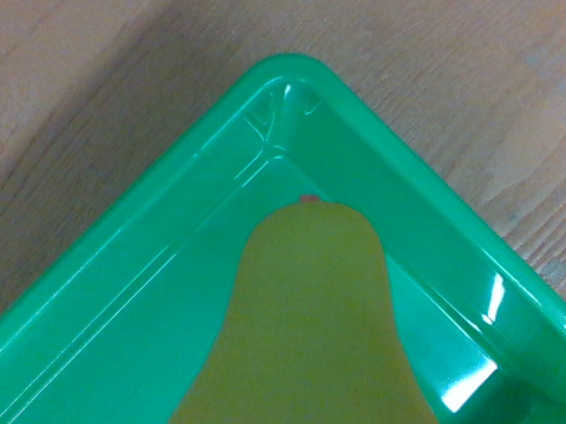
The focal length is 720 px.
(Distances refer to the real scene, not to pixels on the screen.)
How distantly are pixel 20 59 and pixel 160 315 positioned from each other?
0.164 m

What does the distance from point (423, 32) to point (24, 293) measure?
269 mm

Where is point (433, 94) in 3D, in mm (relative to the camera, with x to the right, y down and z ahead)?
(90, -71, 431)

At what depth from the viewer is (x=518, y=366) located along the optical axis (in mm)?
434

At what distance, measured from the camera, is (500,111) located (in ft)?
1.428

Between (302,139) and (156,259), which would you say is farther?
(156,259)

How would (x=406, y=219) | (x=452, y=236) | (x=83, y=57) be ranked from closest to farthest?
(x=452, y=236) → (x=406, y=219) → (x=83, y=57)

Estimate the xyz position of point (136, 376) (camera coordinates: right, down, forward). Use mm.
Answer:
(-86, 96, 426)

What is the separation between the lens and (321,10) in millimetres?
424

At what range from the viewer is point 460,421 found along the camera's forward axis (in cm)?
44.5

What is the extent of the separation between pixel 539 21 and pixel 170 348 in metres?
0.295

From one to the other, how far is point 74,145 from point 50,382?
0.450 feet

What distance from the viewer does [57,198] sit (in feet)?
1.380

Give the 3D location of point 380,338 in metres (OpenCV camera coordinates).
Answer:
(0.019, 0.025, 0.138)

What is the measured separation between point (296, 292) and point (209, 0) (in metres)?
0.314

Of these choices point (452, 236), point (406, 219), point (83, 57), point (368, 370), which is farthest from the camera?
point (83, 57)

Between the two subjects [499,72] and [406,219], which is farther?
[499,72]

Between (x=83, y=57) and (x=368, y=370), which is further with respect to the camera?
(x=83, y=57)

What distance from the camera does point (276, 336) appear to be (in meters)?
0.135

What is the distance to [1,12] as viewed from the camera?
41.1 centimetres

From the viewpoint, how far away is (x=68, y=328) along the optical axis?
37.9 cm

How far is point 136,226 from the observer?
30.5 cm

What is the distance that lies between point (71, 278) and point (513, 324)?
0.216 meters
